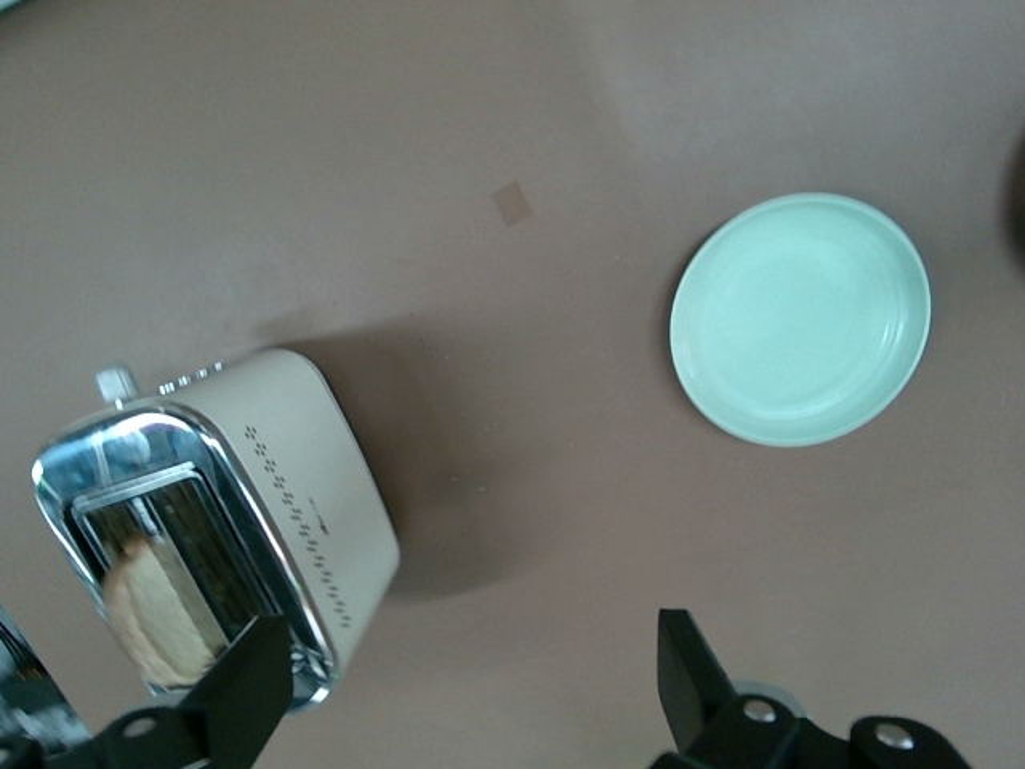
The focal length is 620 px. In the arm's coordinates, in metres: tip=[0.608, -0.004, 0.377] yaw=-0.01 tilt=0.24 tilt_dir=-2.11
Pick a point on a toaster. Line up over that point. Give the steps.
Toaster: pixel (236, 473)
Where the gripper would land: (559, 332)
Gap right in the picture ≈ -0.199 m
Gap up in the picture ≈ -0.056 m
Picture right, in the arm's axes = (cos(yaw), sin(yaw)) = (cos(-0.01), sin(-0.01)) = (1.000, -0.010)
Picture up, in the arm's axes = (-sin(yaw), cos(yaw)) = (0.010, 1.000)
Move = gap right × picture right + gap up × picture up = -0.199 × (1.000, -0.010) + (-0.056) × (0.010, 1.000) = (-0.200, -0.054) m
Goal = tip + move = (0.608, -0.004) + (-0.200, -0.054) = (0.408, -0.058) m
Length of the move = √((-0.200)² + (-0.054)²) = 0.207 m
Already lined up (within 0.02 m)? 0.207 ≥ 0.02, so no
